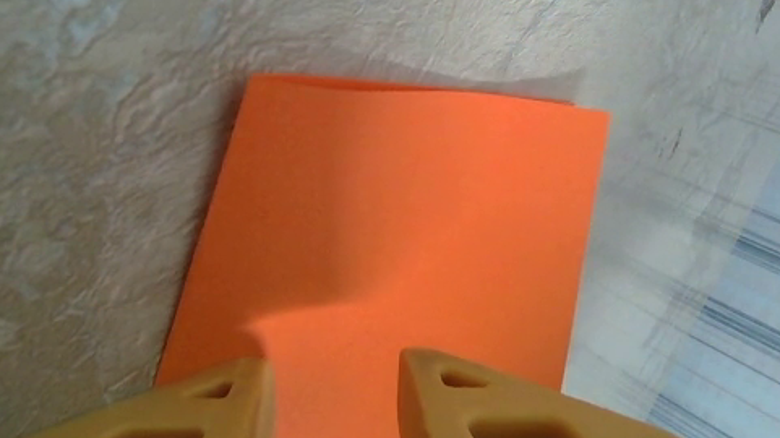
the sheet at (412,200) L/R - Right
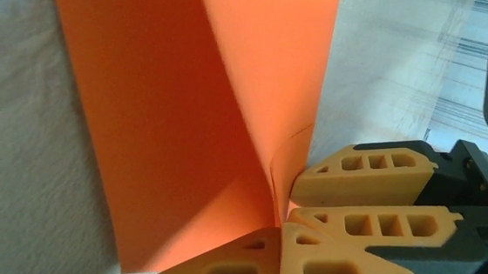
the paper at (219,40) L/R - Left
